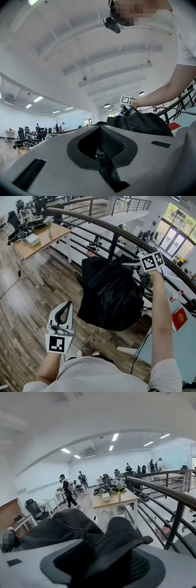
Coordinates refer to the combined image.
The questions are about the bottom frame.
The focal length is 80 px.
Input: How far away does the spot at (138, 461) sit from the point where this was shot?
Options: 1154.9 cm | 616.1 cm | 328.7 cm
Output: 616.1 cm
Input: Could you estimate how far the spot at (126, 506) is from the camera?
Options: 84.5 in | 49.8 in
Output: 84.5 in
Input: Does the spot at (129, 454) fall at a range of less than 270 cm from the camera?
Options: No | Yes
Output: No
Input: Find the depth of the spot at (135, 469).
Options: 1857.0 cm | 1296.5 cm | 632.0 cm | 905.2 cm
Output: 632.0 cm
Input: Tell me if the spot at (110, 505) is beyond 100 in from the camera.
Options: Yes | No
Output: No
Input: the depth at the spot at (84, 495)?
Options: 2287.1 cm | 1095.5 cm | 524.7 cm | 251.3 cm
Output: 524.7 cm
